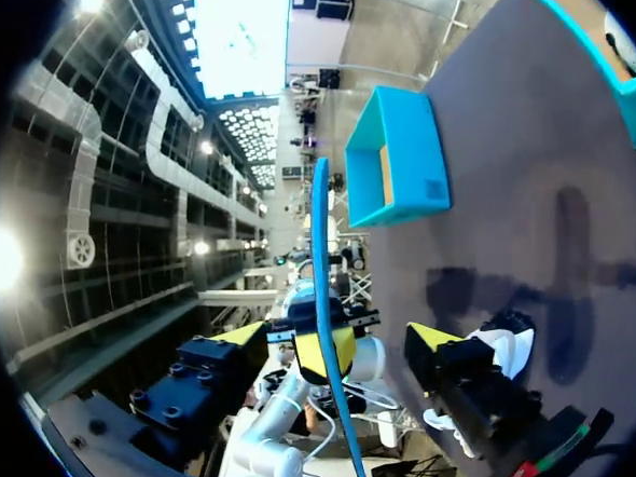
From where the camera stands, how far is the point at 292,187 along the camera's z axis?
7.23 meters

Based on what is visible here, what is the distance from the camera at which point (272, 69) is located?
1283 millimetres

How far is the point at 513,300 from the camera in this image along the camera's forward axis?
0.820 feet

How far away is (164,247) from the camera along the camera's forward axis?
5018 millimetres

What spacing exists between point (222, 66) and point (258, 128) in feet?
21.30

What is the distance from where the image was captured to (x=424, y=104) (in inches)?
17.15

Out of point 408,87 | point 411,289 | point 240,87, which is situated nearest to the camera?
point 411,289

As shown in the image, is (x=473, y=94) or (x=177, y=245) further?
(x=177, y=245)

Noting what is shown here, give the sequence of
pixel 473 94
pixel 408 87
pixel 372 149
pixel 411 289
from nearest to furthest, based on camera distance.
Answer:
pixel 473 94 → pixel 411 289 → pixel 372 149 → pixel 408 87

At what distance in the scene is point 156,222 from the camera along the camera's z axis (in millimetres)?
4662

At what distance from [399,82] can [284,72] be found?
4.571 feet

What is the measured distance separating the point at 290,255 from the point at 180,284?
417.9 centimetres

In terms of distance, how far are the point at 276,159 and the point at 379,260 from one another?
23.438 ft

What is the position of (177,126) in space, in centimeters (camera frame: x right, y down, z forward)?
(-408.0, -315.8, 500.1)

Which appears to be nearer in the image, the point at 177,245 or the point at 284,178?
the point at 177,245

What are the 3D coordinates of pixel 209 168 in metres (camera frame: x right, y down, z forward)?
(-3.769, -2.383, 6.960)

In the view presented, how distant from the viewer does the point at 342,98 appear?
176.20 inches

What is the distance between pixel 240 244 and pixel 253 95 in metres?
5.06

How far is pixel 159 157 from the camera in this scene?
4.25 m

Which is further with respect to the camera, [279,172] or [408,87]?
[279,172]

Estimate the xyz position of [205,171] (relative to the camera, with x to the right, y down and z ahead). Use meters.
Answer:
(-3.609, -2.128, 6.379)

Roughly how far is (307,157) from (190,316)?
6.18 meters

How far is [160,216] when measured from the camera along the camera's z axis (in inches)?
189.22
